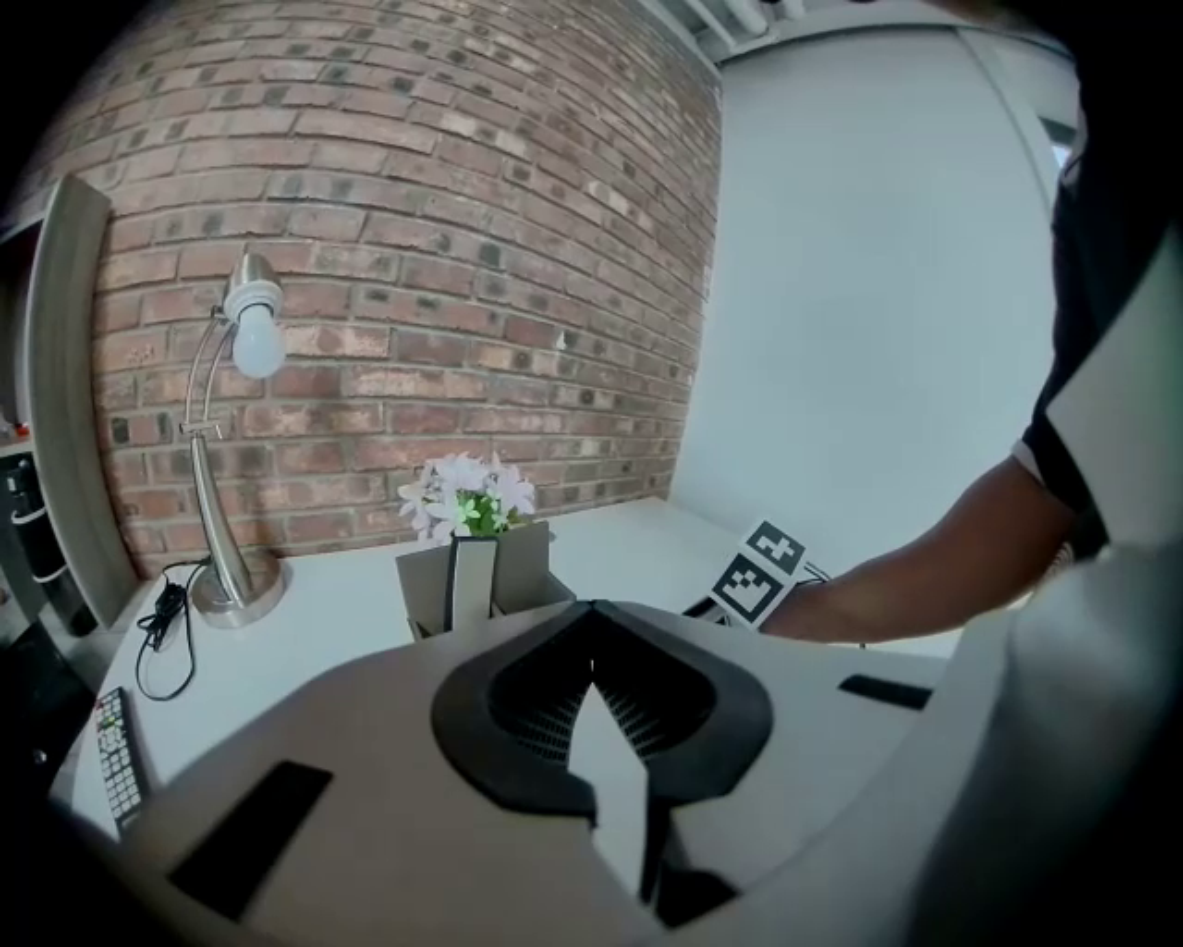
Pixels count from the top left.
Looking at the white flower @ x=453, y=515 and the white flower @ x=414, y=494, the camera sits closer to the white flower @ x=453, y=515.
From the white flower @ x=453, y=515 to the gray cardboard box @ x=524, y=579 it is 12 cm.
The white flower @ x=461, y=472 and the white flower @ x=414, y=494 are 11 cm apart.
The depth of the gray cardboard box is 29 cm.
